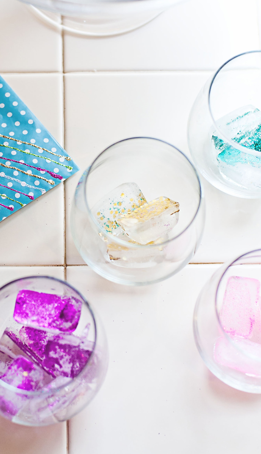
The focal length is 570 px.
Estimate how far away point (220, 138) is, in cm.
41.7
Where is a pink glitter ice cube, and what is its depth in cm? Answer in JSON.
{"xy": [47, 311], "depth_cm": 38.8}
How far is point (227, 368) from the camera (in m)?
0.398
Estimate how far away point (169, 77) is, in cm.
45.4
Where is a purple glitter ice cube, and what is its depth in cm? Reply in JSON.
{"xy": [52, 351], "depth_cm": 38.0}
